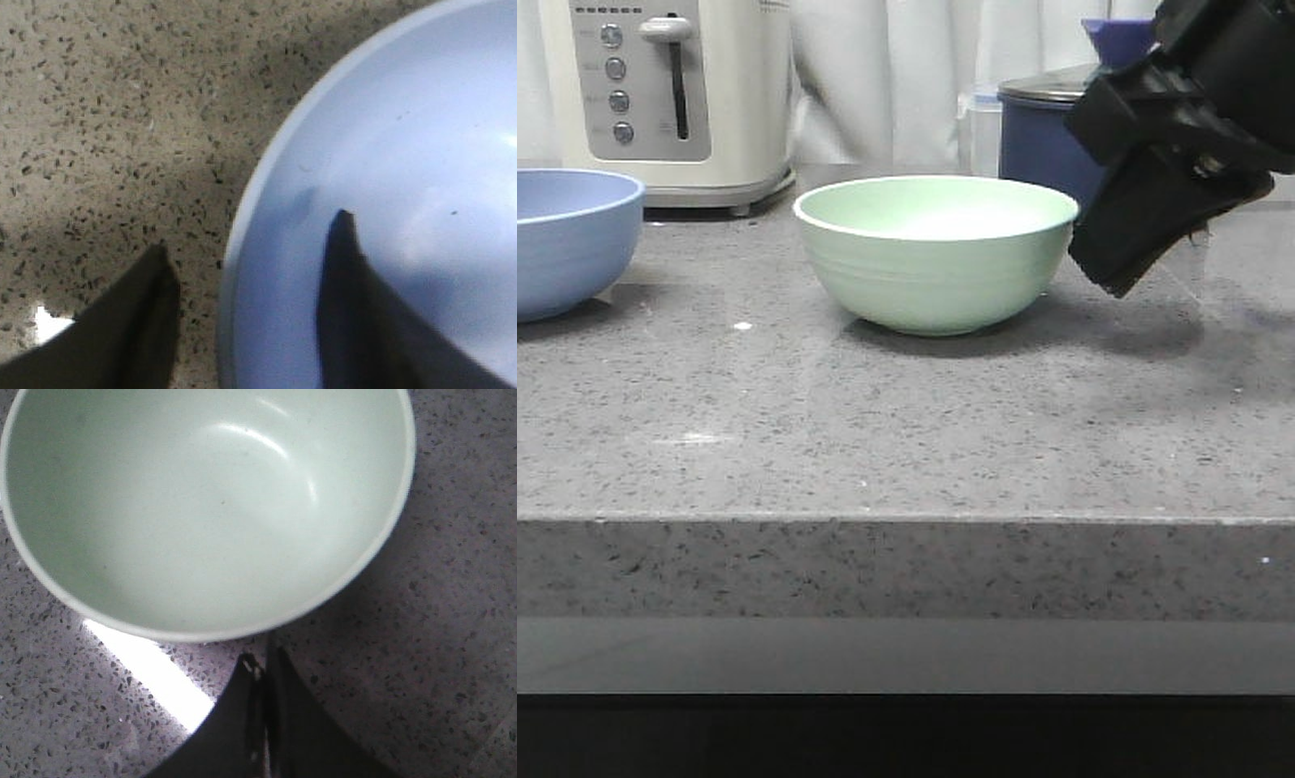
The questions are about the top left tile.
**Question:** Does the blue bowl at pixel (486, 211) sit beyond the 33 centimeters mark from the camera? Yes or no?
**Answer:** No

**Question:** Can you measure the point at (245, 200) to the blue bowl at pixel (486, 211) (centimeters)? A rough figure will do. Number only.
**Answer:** 8

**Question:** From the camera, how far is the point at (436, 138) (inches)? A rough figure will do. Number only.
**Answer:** 6

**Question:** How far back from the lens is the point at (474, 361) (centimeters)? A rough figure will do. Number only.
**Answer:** 8

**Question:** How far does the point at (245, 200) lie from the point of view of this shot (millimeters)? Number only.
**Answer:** 106

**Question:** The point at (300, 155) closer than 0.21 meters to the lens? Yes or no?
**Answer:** Yes

